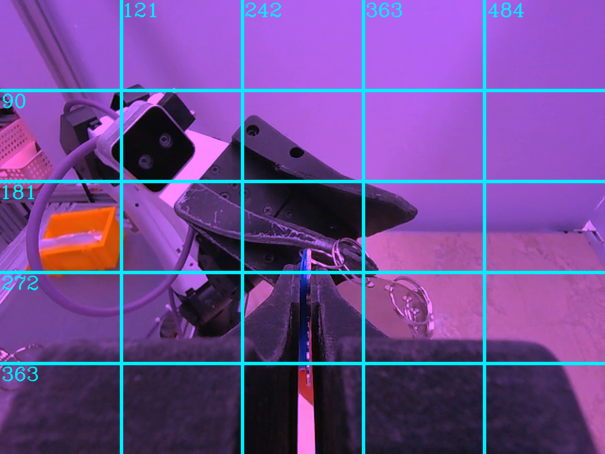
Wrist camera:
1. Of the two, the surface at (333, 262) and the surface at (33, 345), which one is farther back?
I'd go with the surface at (33, 345).
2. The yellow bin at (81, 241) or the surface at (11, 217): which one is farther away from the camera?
The surface at (11, 217).
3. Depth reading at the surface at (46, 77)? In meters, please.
Somewhere near 0.774 m.
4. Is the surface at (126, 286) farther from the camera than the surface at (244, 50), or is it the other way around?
It would be the surface at (126, 286).
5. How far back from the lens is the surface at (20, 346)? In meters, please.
The camera is 0.678 m from the surface at (20, 346).
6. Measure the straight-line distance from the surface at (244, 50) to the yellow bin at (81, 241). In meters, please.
The distance is about 0.503 m.
